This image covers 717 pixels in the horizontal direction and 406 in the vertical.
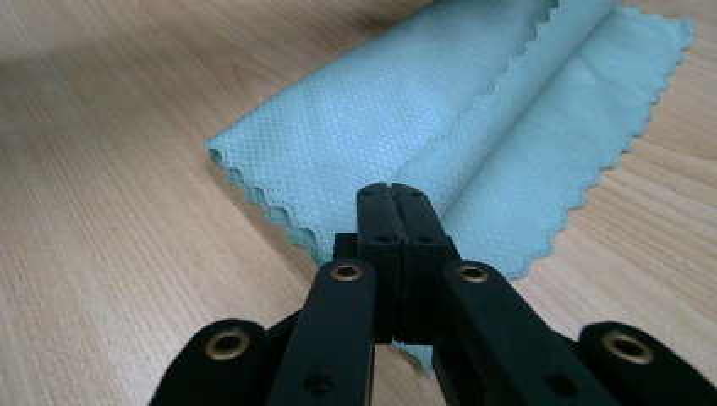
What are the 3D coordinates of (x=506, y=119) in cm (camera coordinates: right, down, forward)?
(6.6, -3.7, 16.2)

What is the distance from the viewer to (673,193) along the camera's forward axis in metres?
0.146

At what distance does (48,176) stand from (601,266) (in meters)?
0.224

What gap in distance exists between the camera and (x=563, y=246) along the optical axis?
134 millimetres

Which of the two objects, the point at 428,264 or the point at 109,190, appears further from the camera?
the point at 109,190

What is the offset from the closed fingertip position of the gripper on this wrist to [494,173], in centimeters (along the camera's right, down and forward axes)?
(4.8, -1.9, 4.0)

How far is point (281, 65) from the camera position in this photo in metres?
0.199

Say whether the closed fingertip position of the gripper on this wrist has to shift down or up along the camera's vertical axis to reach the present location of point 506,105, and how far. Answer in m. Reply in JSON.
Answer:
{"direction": "up", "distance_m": 0.050}

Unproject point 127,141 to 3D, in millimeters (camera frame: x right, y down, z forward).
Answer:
(-106, -28, 168)

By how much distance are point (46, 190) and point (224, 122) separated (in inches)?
3.06

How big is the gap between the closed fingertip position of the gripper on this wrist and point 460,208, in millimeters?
37

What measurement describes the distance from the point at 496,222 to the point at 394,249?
0.073 m

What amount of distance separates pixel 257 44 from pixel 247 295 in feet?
0.493

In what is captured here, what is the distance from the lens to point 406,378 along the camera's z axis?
0.111 meters

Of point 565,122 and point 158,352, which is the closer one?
point 158,352

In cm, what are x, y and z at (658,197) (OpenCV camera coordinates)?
(12.0, -0.2, 14.5)

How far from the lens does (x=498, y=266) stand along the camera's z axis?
122 mm

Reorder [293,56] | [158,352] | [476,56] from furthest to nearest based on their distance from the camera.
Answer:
1. [293,56]
2. [476,56]
3. [158,352]

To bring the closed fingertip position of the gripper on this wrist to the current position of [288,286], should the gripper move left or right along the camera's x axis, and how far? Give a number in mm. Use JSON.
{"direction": "left", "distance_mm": 33}

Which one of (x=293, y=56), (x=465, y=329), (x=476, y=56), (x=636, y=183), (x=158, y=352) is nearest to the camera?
(x=465, y=329)

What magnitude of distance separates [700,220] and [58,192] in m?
0.256

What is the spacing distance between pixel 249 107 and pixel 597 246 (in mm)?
161

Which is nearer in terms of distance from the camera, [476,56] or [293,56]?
[476,56]

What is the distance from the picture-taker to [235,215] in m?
0.144

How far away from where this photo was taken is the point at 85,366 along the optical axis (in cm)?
11.3

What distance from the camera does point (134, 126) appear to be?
0.174m

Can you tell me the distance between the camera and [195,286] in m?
0.128
